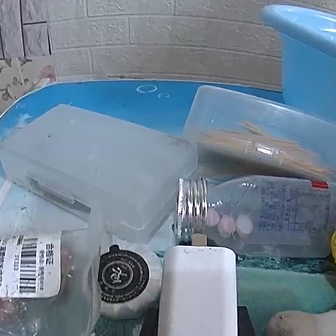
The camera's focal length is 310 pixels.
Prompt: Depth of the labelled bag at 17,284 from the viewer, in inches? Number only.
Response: 4.5

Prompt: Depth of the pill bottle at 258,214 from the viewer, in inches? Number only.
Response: 5.2

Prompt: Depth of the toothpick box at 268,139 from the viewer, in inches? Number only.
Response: 6.2

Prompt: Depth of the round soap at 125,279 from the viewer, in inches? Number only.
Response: 5.1

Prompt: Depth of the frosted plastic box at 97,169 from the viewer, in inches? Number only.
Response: 6.2

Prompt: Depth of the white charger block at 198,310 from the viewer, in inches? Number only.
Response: 3.5

